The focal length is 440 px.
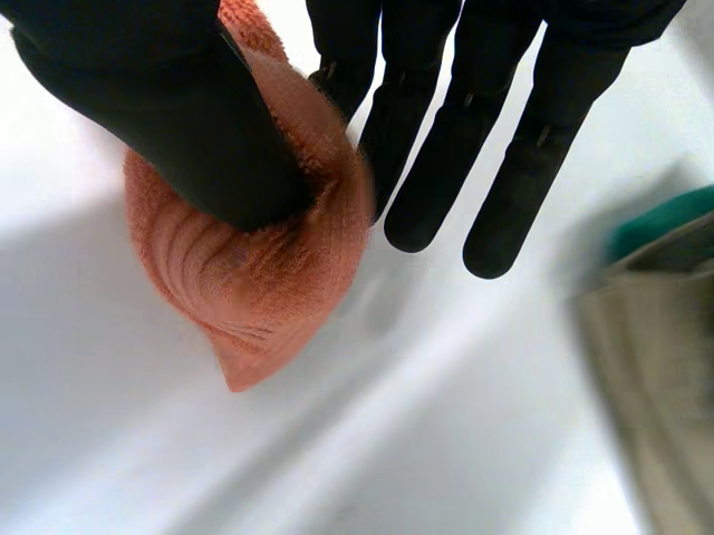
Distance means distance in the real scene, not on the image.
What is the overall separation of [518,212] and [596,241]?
7.72 inches

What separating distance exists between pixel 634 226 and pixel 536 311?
0.092 metres

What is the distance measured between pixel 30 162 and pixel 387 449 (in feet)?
0.554

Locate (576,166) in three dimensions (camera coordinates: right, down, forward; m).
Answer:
(0.153, -0.067, 0.299)

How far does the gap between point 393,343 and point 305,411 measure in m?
0.049

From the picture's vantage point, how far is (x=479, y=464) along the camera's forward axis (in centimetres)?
19.6

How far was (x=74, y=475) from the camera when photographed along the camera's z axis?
0.425 ft

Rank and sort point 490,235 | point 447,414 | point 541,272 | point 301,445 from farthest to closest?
1. point 541,272
2. point 447,414
3. point 301,445
4. point 490,235

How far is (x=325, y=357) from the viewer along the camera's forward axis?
0.177m

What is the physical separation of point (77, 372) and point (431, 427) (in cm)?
13.7

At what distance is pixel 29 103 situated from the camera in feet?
0.506

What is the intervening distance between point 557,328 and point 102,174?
23.2 cm

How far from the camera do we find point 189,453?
0.145 meters

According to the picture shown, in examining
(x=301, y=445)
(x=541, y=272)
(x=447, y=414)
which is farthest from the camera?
(x=541, y=272)

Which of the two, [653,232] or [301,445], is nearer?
[301,445]

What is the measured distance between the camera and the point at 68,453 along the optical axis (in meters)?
0.131

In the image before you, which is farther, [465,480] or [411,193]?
[465,480]

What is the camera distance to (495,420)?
207mm

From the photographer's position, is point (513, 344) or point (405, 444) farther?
point (513, 344)

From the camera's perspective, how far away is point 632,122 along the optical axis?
359 mm

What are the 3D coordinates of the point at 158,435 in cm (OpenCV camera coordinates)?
(-6.4, 5.6, 14.3)

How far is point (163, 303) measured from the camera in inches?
6.09

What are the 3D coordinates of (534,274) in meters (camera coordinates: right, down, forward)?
(0.103, 0.006, 0.249)
